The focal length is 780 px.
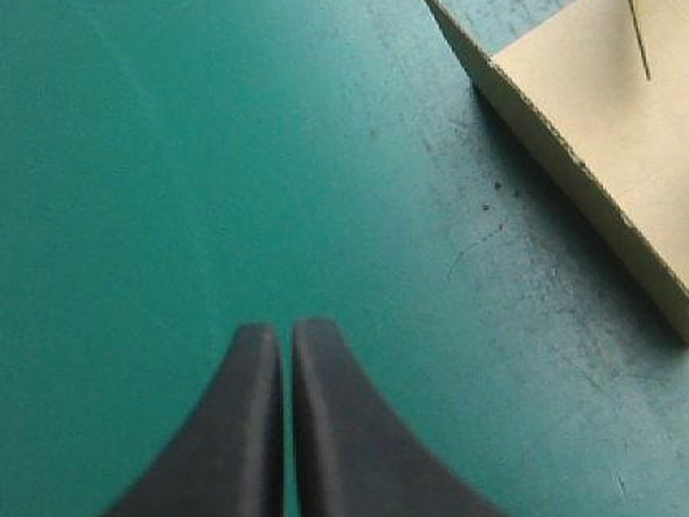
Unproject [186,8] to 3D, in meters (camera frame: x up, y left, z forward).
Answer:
(0.173, 0.109, 0.526)

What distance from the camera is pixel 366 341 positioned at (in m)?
0.41

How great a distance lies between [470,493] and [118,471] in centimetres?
39.3

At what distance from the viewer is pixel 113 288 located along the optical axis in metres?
0.47

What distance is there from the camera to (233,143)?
477 millimetres

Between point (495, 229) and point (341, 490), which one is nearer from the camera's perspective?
point (341, 490)

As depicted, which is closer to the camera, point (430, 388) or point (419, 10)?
point (430, 388)

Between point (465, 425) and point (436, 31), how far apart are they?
0.726 ft

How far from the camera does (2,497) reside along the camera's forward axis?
451mm

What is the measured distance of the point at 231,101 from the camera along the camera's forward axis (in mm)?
488

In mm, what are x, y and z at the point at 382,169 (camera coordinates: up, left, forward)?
(50, -21, 439)

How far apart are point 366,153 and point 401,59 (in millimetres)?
62

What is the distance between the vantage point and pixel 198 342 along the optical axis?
1.449 feet

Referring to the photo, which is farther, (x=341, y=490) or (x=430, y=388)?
(x=430, y=388)

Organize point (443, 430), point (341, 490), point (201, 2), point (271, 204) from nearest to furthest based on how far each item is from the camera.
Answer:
point (341, 490) < point (443, 430) < point (271, 204) < point (201, 2)

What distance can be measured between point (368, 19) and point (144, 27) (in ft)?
0.55

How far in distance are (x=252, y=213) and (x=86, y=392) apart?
0.459 ft

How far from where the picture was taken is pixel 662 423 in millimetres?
360

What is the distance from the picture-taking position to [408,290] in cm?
41.3

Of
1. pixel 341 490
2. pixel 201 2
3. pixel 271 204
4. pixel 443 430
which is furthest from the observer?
pixel 201 2

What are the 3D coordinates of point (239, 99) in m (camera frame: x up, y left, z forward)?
(0.100, 0.066, 0.486)

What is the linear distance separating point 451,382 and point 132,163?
246mm

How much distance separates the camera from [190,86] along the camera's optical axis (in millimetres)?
503
